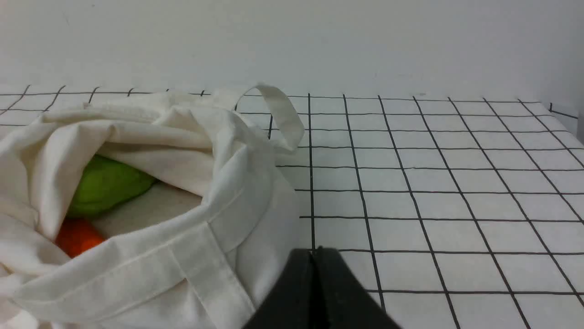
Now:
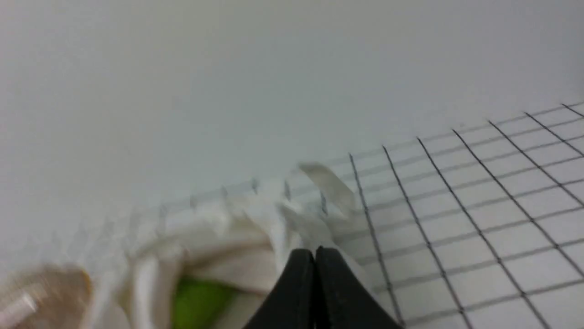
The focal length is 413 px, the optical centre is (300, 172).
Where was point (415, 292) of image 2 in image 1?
[335, 229]
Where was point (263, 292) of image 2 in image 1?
[185, 189]
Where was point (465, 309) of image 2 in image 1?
[375, 250]
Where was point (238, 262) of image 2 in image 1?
[167, 156]
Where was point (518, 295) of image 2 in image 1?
[428, 251]
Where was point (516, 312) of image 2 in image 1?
[421, 265]
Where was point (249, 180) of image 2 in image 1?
[200, 88]
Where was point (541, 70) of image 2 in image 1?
[512, 61]
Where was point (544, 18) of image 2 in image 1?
[532, 9]
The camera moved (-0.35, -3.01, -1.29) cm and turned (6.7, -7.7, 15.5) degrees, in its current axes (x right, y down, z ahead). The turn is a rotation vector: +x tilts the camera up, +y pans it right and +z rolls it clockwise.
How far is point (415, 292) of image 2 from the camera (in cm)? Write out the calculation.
In image 1: (335, 229)
Lens distortion: small
With the camera's turn undone = (335, 229) rotated by (-6.7, 7.7, -15.5) degrees = (414, 261)
Parallax in y = 261 - 292 = -31 px
Pixels from centre = 261 - 172 = 89 px
Depth = (focal length * move down - pixels from centre * move ahead) / parallax = (413 * (-3.01) - 89 * (-1.29)) / (-31) = (-1243.13 - (-114.81)) / (-31) = -1128.32 / (-31) = 36.4 cm
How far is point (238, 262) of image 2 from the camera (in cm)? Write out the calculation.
In image 1: (167, 156)
Lens distortion: small
With the camera's turn undone = (167, 156) rotated by (-6.7, 7.7, -15.5) degrees = (232, 231)
Parallax in y = 231 - 262 = -31 px
Pixels from centre = 231 - 172 = 59 px
Depth = (focal length * move down - pixels from centre * move ahead) / parallax = (413 * (-3.01) - 59 * (-1.29)) / (-31) = (-1243.13 - (-76.11)) / (-31) = -1167.02 / (-31) = 37.6 cm
